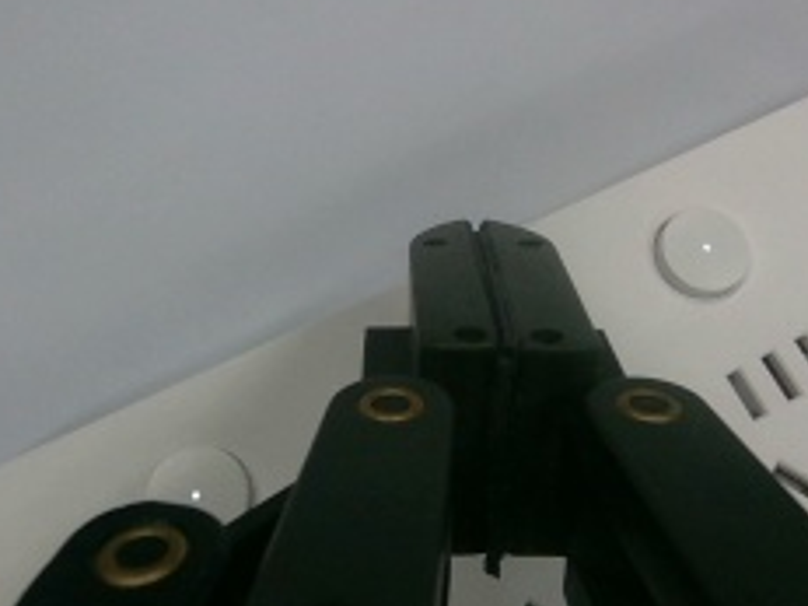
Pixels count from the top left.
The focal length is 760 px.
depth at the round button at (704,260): 0.116 m
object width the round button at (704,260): 0.015 m
